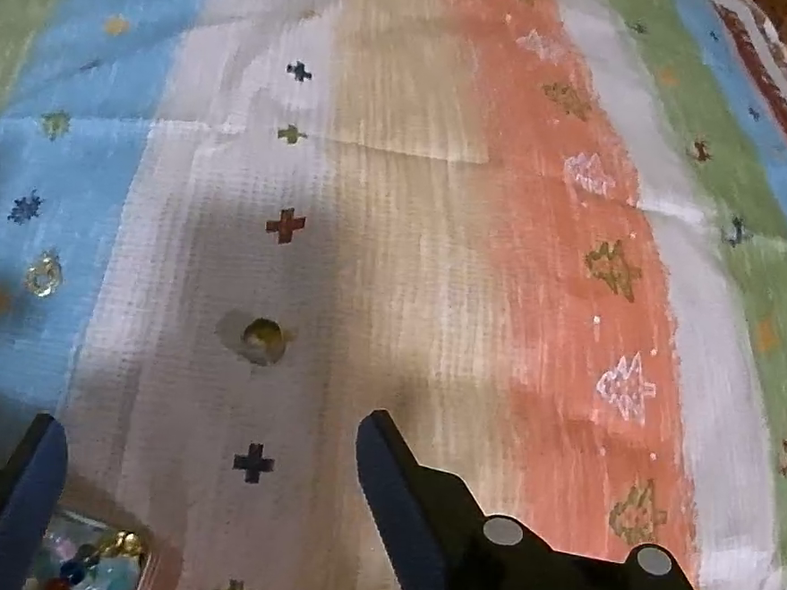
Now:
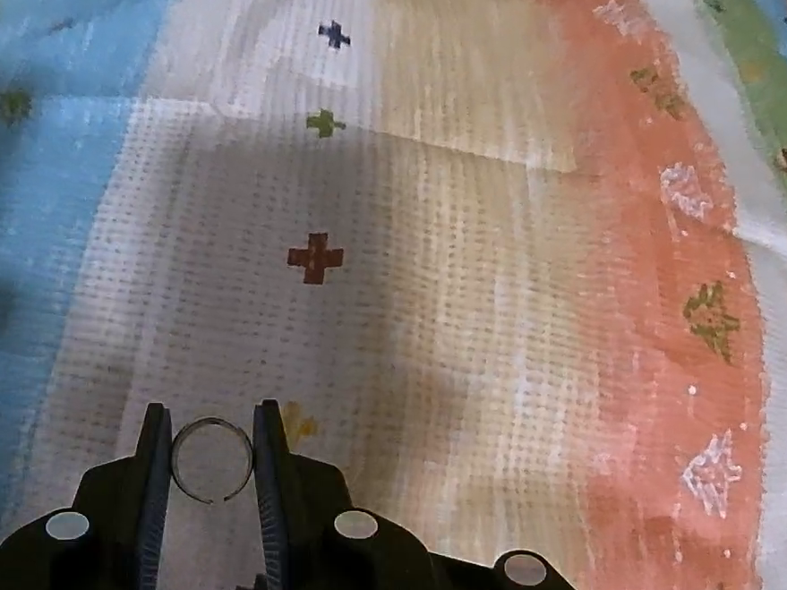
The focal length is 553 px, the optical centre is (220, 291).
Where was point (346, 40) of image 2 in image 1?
[308, 75]
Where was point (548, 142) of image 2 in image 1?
[464, 141]
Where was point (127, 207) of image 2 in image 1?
[148, 195]
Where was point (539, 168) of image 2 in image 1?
[457, 161]
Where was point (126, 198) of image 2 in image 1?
[147, 189]
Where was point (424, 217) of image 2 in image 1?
[366, 196]
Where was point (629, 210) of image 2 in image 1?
[535, 188]
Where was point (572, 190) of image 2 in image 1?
[483, 174]
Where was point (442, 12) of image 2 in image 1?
[385, 51]
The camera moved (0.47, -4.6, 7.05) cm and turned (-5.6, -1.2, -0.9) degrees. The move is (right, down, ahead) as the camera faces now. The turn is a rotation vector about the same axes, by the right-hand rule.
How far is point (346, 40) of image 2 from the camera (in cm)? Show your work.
Match in image 1: (308, 75)
Lens distortion: too large to triangulate
Depth ≈ 23.2 cm
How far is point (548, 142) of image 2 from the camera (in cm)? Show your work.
Match in image 1: (464, 141)
Lens distortion: too large to triangulate
Depth ≈ 20.7 cm
